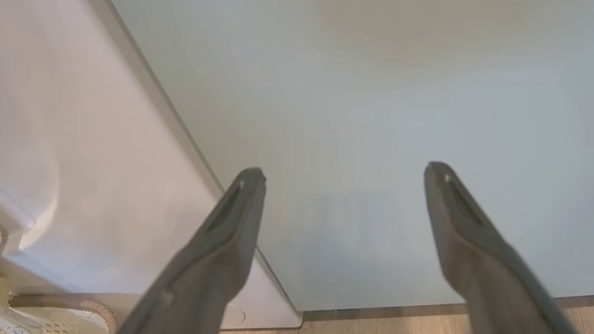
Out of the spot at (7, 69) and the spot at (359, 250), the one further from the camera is the spot at (359, 250).
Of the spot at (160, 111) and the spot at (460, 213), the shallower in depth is the spot at (460, 213).
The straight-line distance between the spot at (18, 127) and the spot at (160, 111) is 12.5cm.
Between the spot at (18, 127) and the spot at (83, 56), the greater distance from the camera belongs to the spot at (18, 127).
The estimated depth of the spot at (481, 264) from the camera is 7.2cm.
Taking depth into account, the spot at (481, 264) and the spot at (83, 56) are 22.7cm apart.
